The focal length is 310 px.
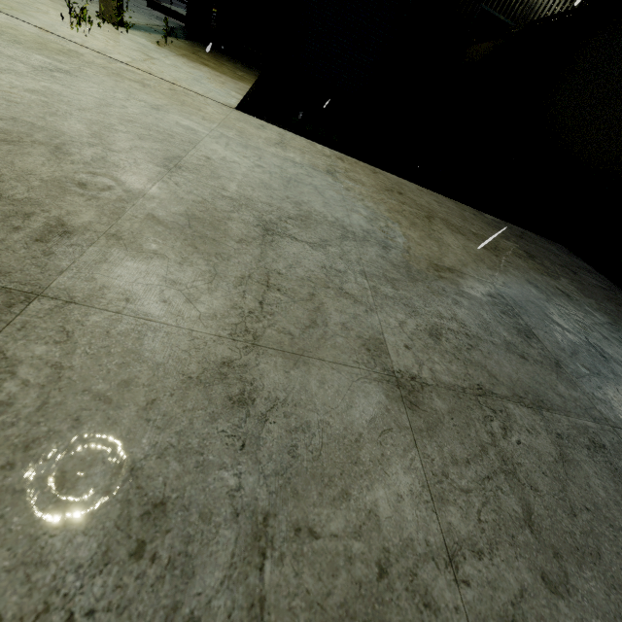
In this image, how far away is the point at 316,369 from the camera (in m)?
1.13

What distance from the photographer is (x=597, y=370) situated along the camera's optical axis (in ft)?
6.57

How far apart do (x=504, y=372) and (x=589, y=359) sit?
103 centimetres

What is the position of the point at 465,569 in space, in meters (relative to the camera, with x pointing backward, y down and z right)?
(-0.81, 0.67, 0.40)

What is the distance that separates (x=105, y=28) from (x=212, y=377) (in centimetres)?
635

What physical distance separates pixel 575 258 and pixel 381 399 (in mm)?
5346

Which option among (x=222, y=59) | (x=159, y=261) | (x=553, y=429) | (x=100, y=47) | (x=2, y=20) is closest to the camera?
(x=159, y=261)

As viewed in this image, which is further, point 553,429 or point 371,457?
point 553,429

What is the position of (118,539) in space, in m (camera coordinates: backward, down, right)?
(-0.61, 0.45, -0.38)

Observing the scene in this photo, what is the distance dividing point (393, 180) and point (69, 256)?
153 inches

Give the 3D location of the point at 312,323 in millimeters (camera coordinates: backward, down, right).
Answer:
(-1317, 51, 6)

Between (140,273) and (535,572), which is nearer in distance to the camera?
(535,572)

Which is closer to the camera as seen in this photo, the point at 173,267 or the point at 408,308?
the point at 173,267

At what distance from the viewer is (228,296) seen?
1249 mm

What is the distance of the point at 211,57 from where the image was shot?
660 cm

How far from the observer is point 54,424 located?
0.71 m

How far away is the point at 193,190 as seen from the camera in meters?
1.83

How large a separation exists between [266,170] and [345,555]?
255 centimetres

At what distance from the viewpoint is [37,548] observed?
1.85ft

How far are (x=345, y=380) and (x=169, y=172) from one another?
1.65m

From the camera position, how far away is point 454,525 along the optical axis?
2.89 ft

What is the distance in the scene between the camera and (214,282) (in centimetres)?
128

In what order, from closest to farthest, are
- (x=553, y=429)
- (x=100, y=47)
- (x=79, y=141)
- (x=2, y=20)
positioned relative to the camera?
(x=553, y=429) → (x=79, y=141) → (x=2, y=20) → (x=100, y=47)
